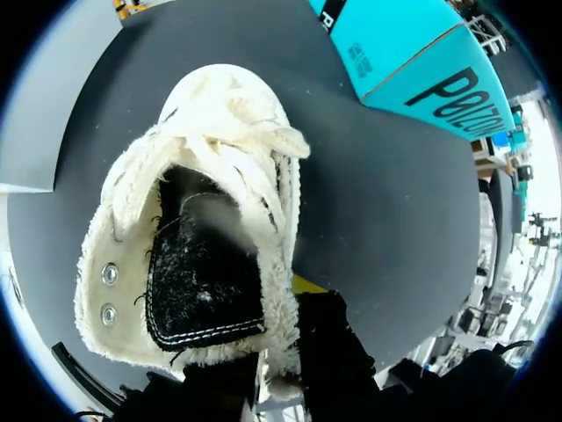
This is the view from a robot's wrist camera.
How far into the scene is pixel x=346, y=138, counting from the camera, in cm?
It's about 16.3 cm away.

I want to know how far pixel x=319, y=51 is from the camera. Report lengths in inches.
Somewhere near 6.4 in.

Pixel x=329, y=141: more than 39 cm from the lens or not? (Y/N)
N

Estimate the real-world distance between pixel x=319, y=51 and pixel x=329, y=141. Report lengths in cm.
Around 13.1 cm, point to point.

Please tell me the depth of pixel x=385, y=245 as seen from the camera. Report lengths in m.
About 0.169 m from the camera.

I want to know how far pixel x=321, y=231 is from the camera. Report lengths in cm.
Approximately 15.5 cm.

